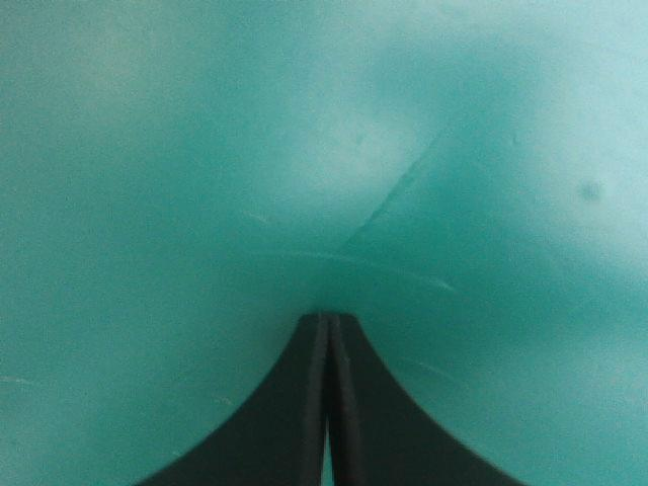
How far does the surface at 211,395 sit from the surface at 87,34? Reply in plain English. The distance of the surface at 87,34 from the surface at 211,395 is about 93mm.
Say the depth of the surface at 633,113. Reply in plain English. The distance from the camera to the surface at 633,113 is 90mm.
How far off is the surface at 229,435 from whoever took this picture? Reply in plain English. From where the picture was taken, the surface at 229,435 is about 70mm away.
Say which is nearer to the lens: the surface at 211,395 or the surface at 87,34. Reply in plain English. Between the surface at 211,395 and the surface at 87,34, the one closer to the camera is the surface at 87,34.
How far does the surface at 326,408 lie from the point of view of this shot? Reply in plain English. The surface at 326,408 sits 102mm from the camera.
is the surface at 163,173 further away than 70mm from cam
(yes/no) Yes
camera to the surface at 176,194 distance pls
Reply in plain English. The camera is separated from the surface at 176,194 by 119mm.
